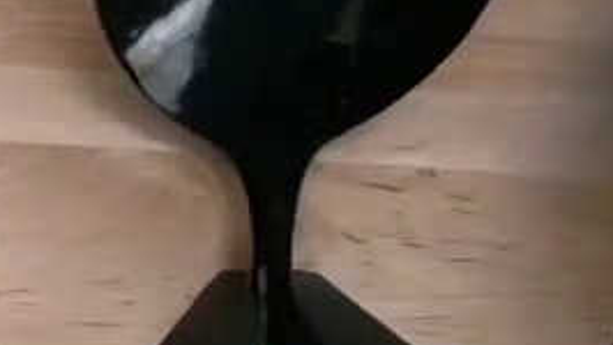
From the lens, the point at x=519, y=162 is about 112 millimetres away.
Of the point at x=586, y=219 and the point at x=226, y=67, the one sitting further away is the point at x=586, y=219.
Between the point at x=291, y=318 and the point at x=365, y=196, the nearer to the camera turns out to be the point at x=291, y=318.
The camera depth at the point at x=150, y=65 is 86 millimetres.
Judging by eye, the point at x=489, y=277 is 123 millimetres from the camera.
The point at x=365, y=196 and the point at x=150, y=65 are 39 millimetres apart.
The vector from the point at x=586, y=219 to the point at x=519, y=162 has a length of 17 millimetres.
